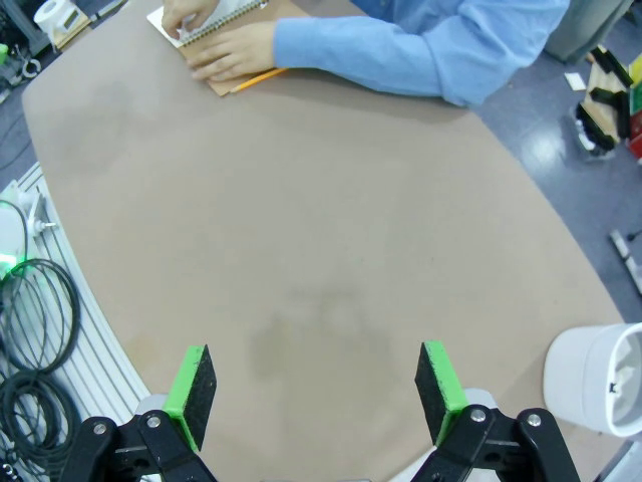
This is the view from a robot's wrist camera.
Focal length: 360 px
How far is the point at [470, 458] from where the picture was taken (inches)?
Roughly 2.9 inches from the viewpoint.
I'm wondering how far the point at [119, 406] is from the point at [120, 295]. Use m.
About 0.246 meters, straight-line.
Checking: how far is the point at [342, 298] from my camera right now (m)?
Looks like 0.435 meters.
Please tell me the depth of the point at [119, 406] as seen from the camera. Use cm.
52.7 centimeters from the camera.
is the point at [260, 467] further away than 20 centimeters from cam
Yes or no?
yes
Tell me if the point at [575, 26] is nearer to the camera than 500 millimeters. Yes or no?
no
